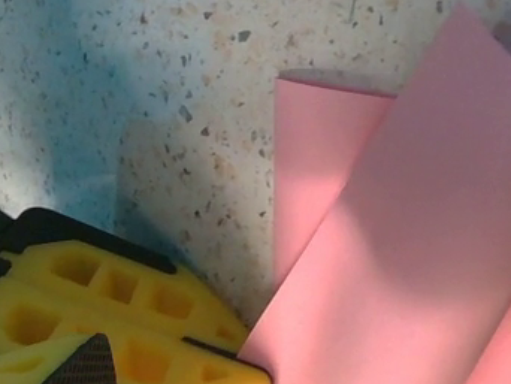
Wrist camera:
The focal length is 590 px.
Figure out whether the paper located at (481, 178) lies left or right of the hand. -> right
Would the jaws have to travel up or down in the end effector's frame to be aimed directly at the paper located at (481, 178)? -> up
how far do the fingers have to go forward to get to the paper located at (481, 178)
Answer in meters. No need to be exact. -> 0.01
